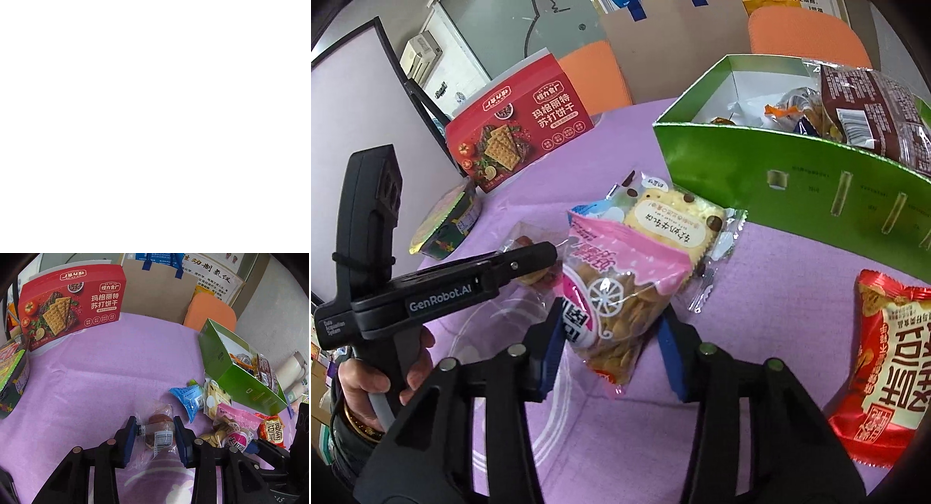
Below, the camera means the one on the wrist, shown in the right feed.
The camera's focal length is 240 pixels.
Depth estimate for the pink cracker bag seen at <617, 279>, please. Use centimetres. Answer in a sentence.
Answer:
The pink cracker bag seen at <617, 279> sits about 10 centimetres away.
Depth estimate for the spot at pixel <596, 91>, please. Use centimetres. Answer in a sentence.
Answer:
The spot at pixel <596, 91> sits about 69 centimetres away.
Depth estimate for the spot at pixel <607, 57>, please. Use centimetres. Answer in a sentence.
Answer:
The spot at pixel <607, 57> sits about 59 centimetres away.
